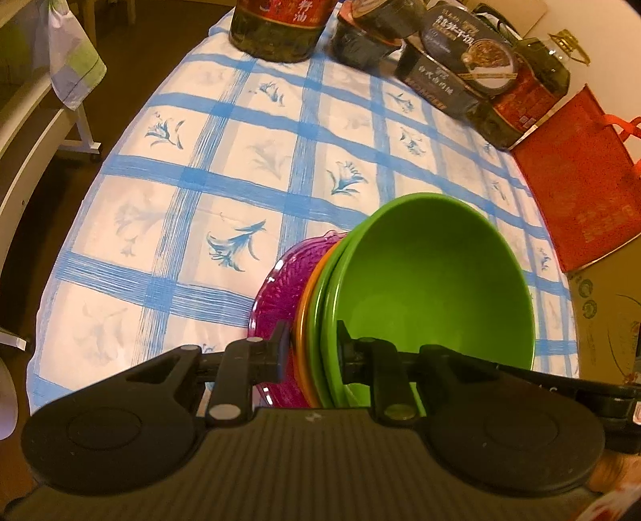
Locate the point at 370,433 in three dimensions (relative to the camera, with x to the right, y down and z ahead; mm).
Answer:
(12, 38, 54)

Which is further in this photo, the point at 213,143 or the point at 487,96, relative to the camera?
the point at 487,96

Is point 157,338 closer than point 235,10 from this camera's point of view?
Yes

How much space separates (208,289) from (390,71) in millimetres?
550

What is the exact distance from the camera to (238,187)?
11.74 inches

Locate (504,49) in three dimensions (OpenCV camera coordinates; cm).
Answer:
(36.9, -39.4, 38.3)

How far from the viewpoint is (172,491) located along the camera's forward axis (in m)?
0.034

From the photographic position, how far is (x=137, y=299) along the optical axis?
22.2cm

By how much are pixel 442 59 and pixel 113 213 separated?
0.584 metres

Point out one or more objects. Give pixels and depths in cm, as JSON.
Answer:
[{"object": "dark food box", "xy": [436, 86], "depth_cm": 48.4}, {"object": "dark oil bottle", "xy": [277, 28], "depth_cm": 36.0}]

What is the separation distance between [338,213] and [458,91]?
1.297 feet

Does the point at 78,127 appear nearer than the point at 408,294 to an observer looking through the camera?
No

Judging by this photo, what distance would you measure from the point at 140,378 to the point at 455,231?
0.601 ft

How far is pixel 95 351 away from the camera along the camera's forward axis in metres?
0.189

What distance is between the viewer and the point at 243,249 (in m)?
0.274

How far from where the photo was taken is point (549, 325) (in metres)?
0.403

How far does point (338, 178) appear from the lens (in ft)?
1.142

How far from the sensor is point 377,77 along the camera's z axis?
0.490m
